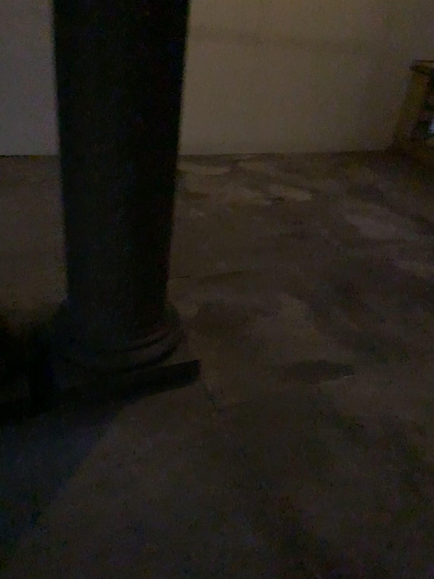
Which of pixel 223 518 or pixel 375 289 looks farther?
pixel 375 289

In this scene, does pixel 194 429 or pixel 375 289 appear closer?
pixel 194 429

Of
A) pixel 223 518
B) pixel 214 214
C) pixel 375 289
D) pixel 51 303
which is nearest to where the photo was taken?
pixel 223 518

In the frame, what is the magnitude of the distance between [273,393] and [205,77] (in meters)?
3.34

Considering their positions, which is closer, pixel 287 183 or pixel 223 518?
pixel 223 518

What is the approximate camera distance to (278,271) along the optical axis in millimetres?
2986

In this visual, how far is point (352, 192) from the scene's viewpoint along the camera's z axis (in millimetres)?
4418

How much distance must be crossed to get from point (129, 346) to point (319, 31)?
4125 millimetres

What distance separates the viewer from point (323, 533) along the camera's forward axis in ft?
5.07

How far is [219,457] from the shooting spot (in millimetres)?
1756

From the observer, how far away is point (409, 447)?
189cm

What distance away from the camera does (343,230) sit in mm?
3662

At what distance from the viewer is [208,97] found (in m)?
4.50

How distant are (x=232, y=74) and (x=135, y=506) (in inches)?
158

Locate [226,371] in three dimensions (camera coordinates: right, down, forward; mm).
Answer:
(44, 390, 2129)

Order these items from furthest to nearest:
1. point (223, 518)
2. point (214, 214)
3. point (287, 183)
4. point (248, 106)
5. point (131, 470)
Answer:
1. point (248, 106)
2. point (287, 183)
3. point (214, 214)
4. point (131, 470)
5. point (223, 518)

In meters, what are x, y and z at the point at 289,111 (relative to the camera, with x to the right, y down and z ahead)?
(0.75, -1.77, 4.93)

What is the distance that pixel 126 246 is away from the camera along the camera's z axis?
171cm

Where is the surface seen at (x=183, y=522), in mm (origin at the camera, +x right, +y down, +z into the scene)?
(-105, 760, 1523)

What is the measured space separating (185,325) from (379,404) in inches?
38.2

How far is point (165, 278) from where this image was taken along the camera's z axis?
2100mm

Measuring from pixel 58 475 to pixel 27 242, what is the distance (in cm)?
170

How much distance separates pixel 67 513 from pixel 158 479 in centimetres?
31
